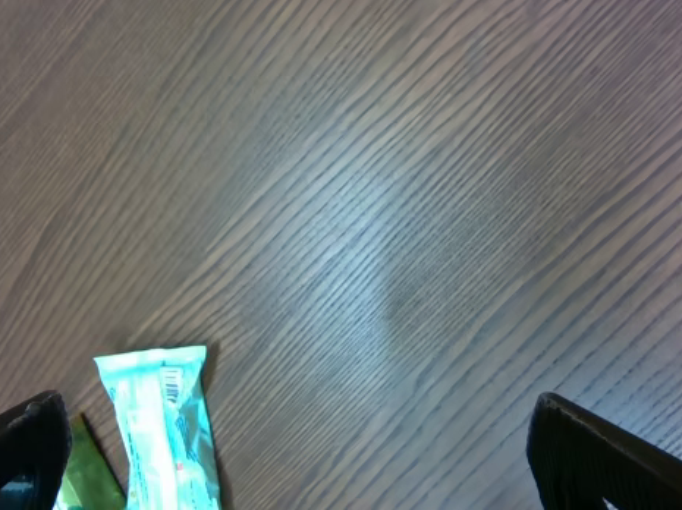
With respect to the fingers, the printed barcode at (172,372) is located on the left.
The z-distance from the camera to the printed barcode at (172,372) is 0.33 m.
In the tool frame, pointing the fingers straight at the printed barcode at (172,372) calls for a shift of 0.09 m to the left and 0.15 m down.
